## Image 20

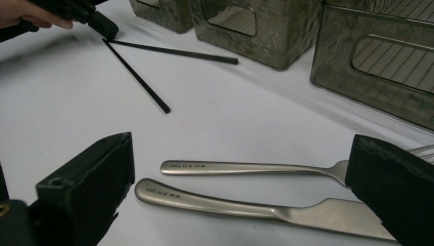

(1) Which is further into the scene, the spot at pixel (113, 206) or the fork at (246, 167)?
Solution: That would be the fork at (246, 167).
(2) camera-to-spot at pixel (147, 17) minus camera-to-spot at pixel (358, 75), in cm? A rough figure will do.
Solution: About 21 cm further away.
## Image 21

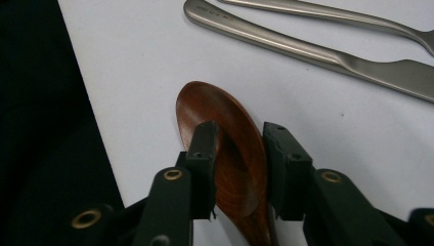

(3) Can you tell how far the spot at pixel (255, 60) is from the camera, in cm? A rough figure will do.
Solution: The spot at pixel (255, 60) sits about 13 cm away.
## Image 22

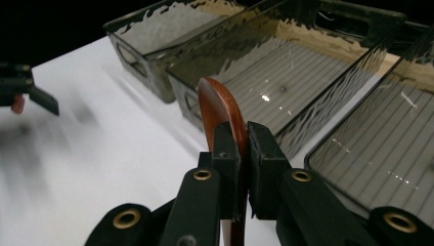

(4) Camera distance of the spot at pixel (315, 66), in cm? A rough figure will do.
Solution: 34 cm.
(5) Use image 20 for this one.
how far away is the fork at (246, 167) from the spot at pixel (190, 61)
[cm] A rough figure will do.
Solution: Straight line: 17 cm.
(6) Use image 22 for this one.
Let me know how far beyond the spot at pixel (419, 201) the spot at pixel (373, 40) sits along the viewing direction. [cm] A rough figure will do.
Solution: Around 11 cm, I think.
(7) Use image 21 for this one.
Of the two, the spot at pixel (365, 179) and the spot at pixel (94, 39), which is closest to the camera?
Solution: Closer: the spot at pixel (365, 179)
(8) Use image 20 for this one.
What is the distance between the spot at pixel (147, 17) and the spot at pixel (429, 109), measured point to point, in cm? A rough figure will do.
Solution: I get 40 cm.
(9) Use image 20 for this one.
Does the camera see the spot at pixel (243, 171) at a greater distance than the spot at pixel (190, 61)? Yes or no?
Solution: No
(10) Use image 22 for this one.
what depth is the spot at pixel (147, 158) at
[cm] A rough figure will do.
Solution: Its depth is about 27 cm.
